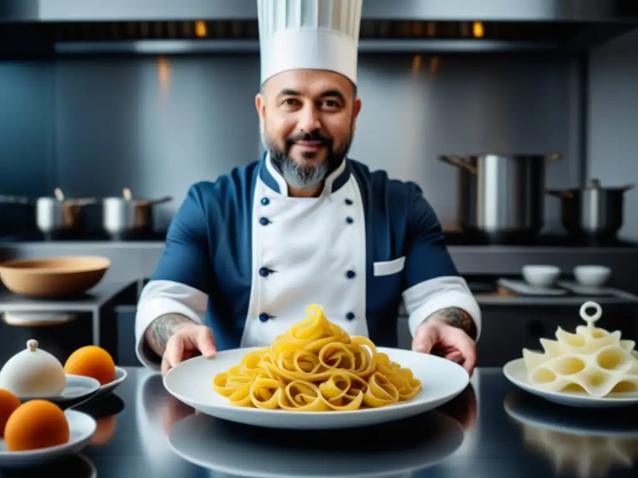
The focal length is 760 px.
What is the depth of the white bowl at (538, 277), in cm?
276.0
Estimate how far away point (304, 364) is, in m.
1.08
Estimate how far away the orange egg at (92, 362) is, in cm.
120.5
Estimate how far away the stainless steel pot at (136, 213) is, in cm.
310.4
